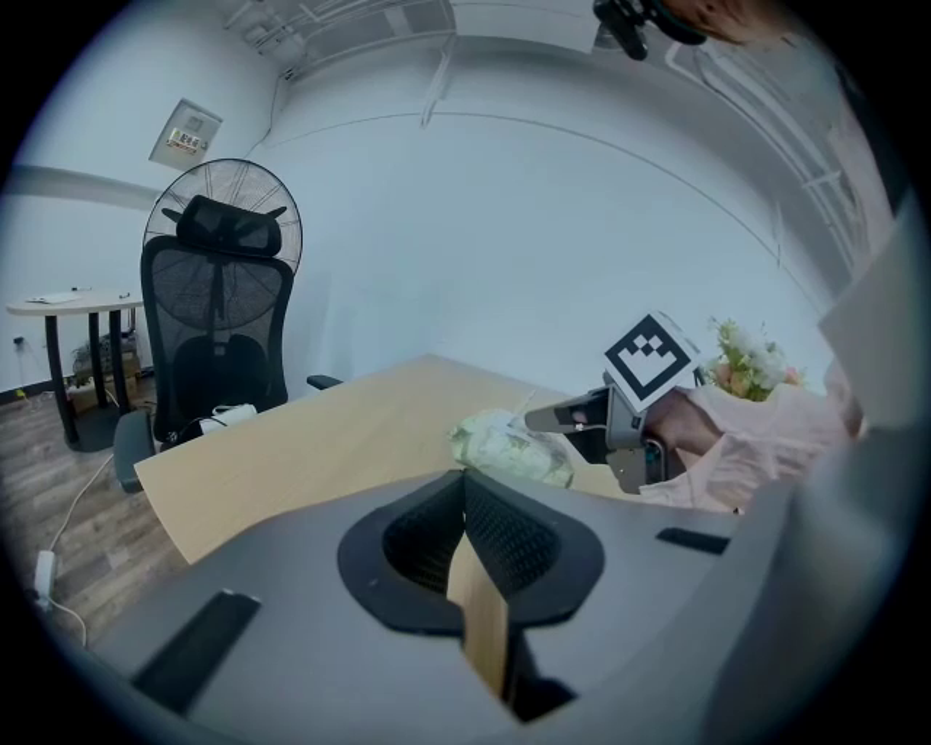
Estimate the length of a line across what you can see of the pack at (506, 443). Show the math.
Actual span: about 15.8 cm
Edge pixels: (451, 434), (569, 455)
Span in the image = sqrt((569 - 451)^2 + (455 - 434)^2) = 120 px
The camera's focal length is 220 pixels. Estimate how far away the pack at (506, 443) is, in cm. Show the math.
Depth = focal length * actual span / span in the image = 220 * 15.8 / 120 = 29.0 cm
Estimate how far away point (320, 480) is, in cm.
18.7
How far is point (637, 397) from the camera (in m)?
0.142
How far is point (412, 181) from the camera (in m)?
0.935
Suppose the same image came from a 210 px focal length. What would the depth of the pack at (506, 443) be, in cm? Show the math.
Depth = focal length * actual span / span in the image = 210 * 15.8 / 120 = 27.6 cm
